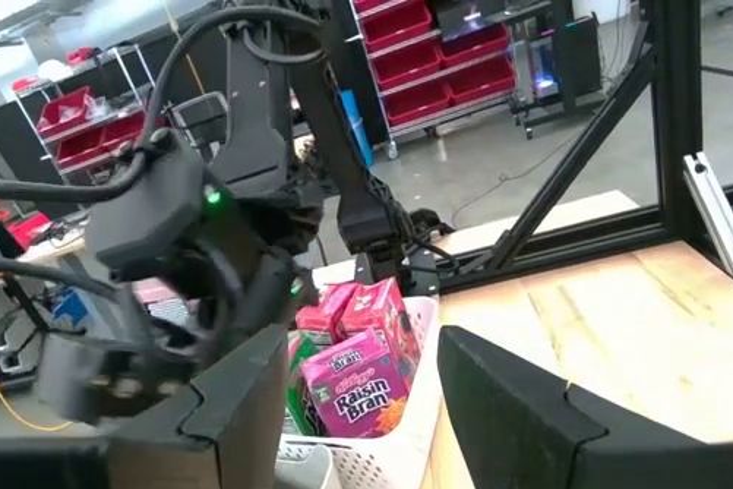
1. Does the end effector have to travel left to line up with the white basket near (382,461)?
no
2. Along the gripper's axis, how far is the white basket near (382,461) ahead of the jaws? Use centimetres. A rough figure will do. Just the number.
21
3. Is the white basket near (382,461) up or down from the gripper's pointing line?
down
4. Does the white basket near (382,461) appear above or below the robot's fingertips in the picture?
below
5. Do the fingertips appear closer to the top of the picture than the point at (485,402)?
yes
